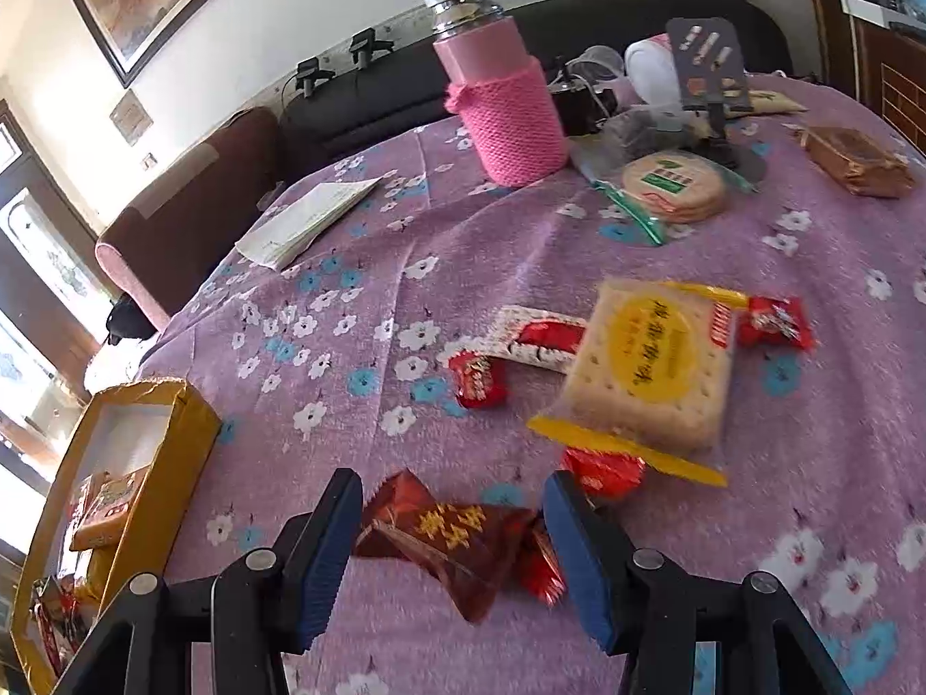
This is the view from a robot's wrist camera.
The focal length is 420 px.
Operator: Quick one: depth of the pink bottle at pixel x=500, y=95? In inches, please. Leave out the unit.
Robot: 11
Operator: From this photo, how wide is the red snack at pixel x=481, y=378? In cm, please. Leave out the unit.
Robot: 2
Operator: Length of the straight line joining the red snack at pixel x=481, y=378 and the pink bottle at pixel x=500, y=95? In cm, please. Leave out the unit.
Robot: 22
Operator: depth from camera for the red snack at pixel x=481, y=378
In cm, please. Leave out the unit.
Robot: 20
